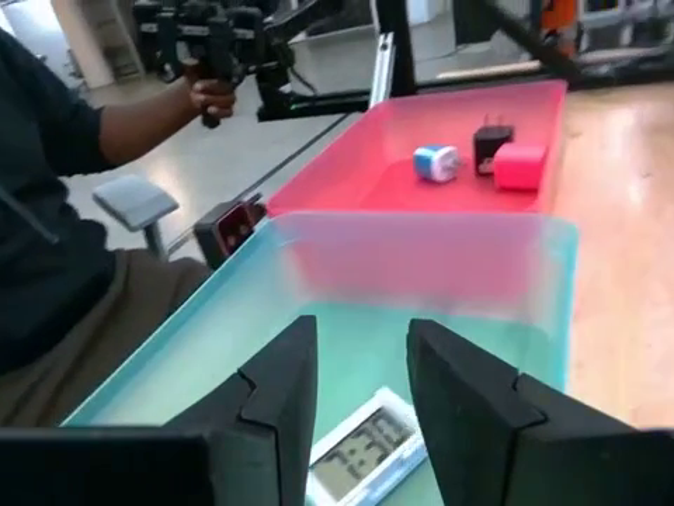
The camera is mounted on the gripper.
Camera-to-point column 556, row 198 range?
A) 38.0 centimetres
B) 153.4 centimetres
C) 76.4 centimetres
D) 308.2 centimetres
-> A)
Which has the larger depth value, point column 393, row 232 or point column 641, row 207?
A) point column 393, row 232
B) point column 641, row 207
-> B)
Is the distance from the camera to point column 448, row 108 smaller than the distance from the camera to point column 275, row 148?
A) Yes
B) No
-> A)
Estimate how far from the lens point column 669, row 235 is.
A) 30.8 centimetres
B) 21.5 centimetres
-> A)
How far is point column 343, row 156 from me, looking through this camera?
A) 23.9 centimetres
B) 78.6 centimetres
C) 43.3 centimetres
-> C)
